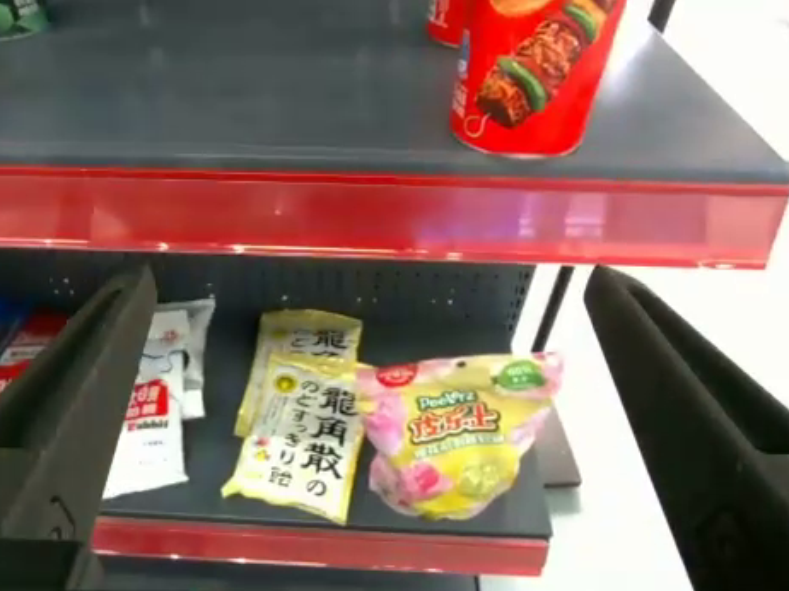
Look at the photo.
need width of the yellow packet at x=301, y=446

approximately 0.12 m

How far does the red can at x=441, y=29 lie from the point of view of this shot?

approximately 0.36 m

